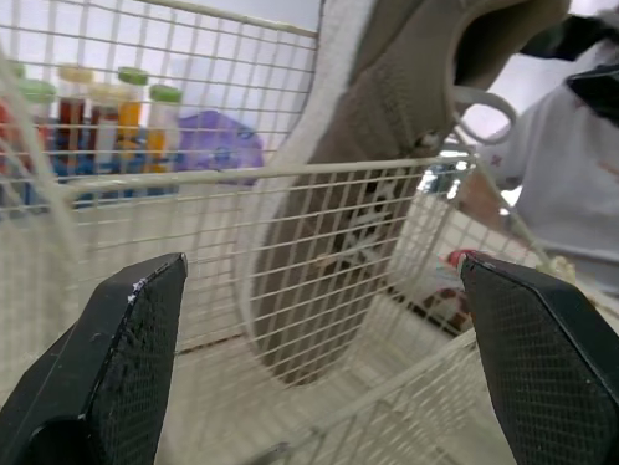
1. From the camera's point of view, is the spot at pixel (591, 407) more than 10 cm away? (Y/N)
N.
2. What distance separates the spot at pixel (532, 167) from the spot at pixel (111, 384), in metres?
Around 1.110 m, point to point.
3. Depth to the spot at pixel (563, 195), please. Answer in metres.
The depth is 0.998 m.
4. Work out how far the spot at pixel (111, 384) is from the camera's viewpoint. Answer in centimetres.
About 6.0 cm.
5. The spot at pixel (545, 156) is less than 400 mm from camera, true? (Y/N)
N.
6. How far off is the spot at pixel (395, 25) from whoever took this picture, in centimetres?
It's about 21.9 cm away.
